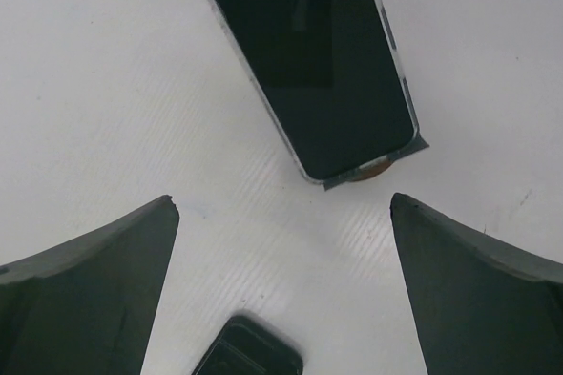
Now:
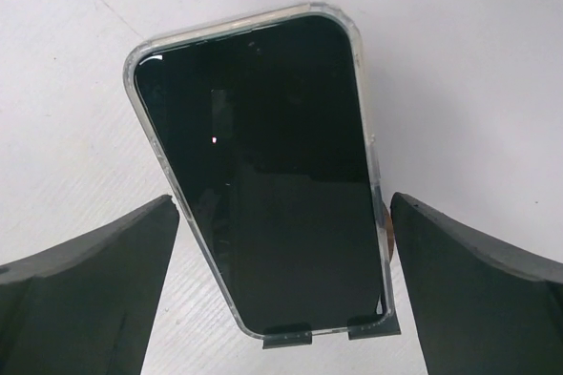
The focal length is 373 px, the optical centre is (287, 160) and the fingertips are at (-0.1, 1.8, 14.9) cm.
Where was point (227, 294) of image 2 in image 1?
[289, 144]
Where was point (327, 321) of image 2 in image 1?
[370, 153]
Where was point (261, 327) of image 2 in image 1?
[321, 174]
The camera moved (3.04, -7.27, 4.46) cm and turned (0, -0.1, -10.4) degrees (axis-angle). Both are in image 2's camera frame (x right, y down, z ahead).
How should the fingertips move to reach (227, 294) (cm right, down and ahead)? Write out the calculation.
Match in image 1: (289, 144)
Lens distortion: small
With the camera's turn undone = (289, 144) rotated by (0, 0.1, 10.4) degrees = (293, 145)
Shift in y = 145 − 294 = -149 px
Pixels from centre = 145 − 160 = -15 px
Depth = (focal length × move down − pixels from centre × move ahead) / shift = (373 × (-7.27) − (-15) × 4.46) / (-149) = (-2711.71 − (-66.9)) / (-149) = -2644.81 / (-149) = 17.8 cm
Right of the camera = (x − centre x) × depth / focal length = (227 − 287) × 17.8 / 373 = -2.9 cm
Down from the camera = (y − centre y) × depth / focal length = (294 − 160) × 17.8 / 373 = 6.4 cm
From the fingertips = (right, down, depth) − fingertips = (-2.9, 6.4, 17.8) − (-0.1, 1.8, 14.9) = (-2.8, 4.6, 2.9) cm
If I closed now, would that point be between the fingertips? no
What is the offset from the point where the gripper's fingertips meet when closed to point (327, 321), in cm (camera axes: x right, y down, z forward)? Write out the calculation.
Match in image 1: (370, 153)
Lens distortion: small
With the camera's turn undone = (370, 153) rotated by (0, 0.1, 10.4) degrees = (371, 168)
Shift in y = 168 − 321 = -153 px
Pixels from centre = 168 − 160 = 8 px
Depth = (focal length × move down − pixels from centre × move ahead) / shift = (373 × (-7.27) − 8 × 4.46) / (-153) = (-2711.71 − 35.68) / (-153) = -2747.39 / (-153) = 18.0 cm
Right of the camera = (x − centre x) × depth / focal length = (327 − 287) × 18.0 / 373 = 1.9 cm
Down from the camera = (y − centre y) × depth / focal length = (321 − 160) × 18.0 / 373 = 7.8 cm
From the fingertips = (right, down, depth) − fingertips = (1.9, 7.8, 18.0) − (-0.1, 1.8, 14.9) = (2.0, 6.0, 3.1) cm
If I closed now, would that point be between the fingertips? no
